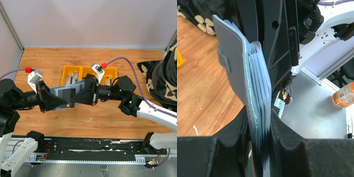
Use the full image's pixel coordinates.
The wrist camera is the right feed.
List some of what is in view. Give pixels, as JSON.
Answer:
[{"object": "holder", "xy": [235, 62]}]

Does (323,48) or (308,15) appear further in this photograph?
(323,48)

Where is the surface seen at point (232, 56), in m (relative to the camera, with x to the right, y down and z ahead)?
(-0.025, -0.025, 0.123)

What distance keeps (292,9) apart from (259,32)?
0.05 m

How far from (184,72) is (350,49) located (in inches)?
29.68

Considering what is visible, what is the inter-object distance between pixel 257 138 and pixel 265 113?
0.056ft

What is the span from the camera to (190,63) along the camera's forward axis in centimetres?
57.9

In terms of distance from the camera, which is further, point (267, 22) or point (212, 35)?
point (212, 35)

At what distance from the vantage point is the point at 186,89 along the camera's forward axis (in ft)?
1.70

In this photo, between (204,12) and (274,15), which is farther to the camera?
(204,12)

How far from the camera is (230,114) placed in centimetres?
55.0

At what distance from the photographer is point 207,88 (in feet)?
1.83

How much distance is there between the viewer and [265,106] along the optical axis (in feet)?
0.34

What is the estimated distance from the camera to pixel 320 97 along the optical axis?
0.87m

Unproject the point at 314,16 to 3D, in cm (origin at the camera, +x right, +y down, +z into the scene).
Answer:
(9.2, -13.6, 30.1)

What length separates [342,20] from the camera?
15.66 inches

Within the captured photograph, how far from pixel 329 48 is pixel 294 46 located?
0.70 metres

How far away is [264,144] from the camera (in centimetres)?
10.5
